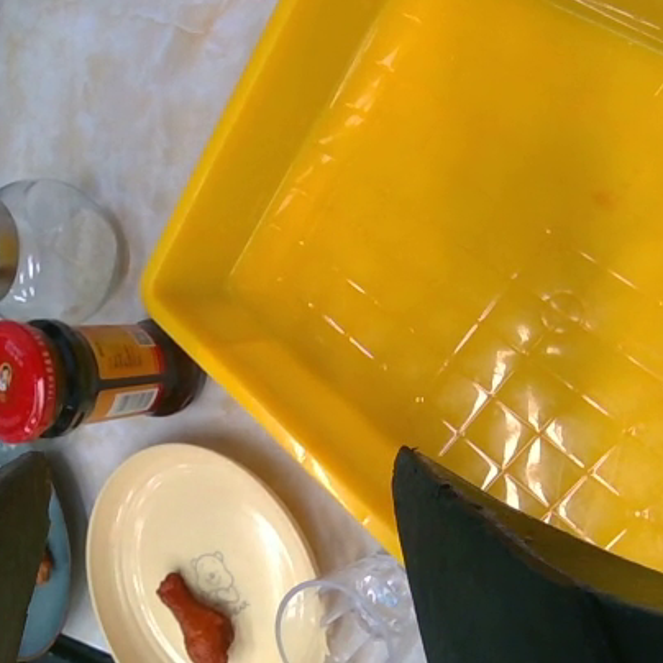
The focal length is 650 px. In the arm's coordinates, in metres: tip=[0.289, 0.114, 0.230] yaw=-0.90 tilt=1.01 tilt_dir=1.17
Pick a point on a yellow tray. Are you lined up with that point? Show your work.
Yellow tray: at (463, 235)
Where the gripper would land if lowered vertically: (484, 406)
Gap right in the picture ≈ -0.011 m
Gap up in the picture ≈ 0.086 m
Picture right, in the arm's axes = (cos(yaw), sin(yaw)) = (cos(-0.90), sin(-0.90)) = (0.622, -0.783)
Picture up, in the arm's axes = (-sin(yaw), cos(yaw)) = (0.783, 0.622)
Move = gap right × picture right + gap up × picture up = -0.011 × (0.622, -0.783) + 0.086 × (0.783, 0.622) = (0.060, 0.062) m
Goal = tip + move = (0.289, 0.114) + (0.060, 0.062) = (0.349, 0.176) m
Length of the move = √(0.060² + 0.062²) = 0.086 m
Lined up (within 0.02 m)? 0.086 ≥ 0.02, so no
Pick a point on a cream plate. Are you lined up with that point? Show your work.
Cream plate: at (179, 509)
Where the gripper would land if lowered vertically: (484, 406)
Gap right in the picture ≈ -0.202 m
Gap up in the picture ≈ -0.082 m
Picture right, in the arm's axes = (cos(yaw), sin(yaw)) = (cos(-0.90), sin(-0.90)) = (0.622, -0.783)
Picture up, in the arm's axes = (-sin(yaw), cos(yaw)) = (0.783, 0.622)
Move = gap right × picture right + gap up × picture up = -0.202 × (0.622, -0.783) + (-0.082) × (0.783, 0.622) = (-0.190, 0.107) m
Goal = tip + move = (0.289, 0.114) + (-0.190, 0.107) = (0.099, 0.221) m
Length of the move = √((-0.190)² + 0.107²) = 0.218 m
Lined up (within 0.02 m)? 0.218 ≥ 0.02, so no
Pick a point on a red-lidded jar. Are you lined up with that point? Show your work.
Red-lidded jar: at (48, 378)
Where the gripper would land if lowered vertically: (484, 406)
Gap right in the picture ≈ -0.179 m
Gap up in the picture ≈ 0.012 m
Picture right, in the arm's axes = (cos(yaw), sin(yaw)) = (cos(-0.90), sin(-0.90)) = (0.622, -0.783)
Picture up, in the arm's axes = (-sin(yaw), cos(yaw)) = (0.783, 0.622)
Move = gap right × picture right + gap up × picture up = -0.179 × (0.622, -0.783) + 0.012 × (0.783, 0.622) = (-0.102, 0.148) m
Goal = tip + move = (0.289, 0.114) + (-0.102, 0.148) = (0.187, 0.262) m
Length of the move = √((-0.102)² + 0.148²) = 0.180 m
Lined up (within 0.02 m)? 0.180 ≥ 0.02, so no
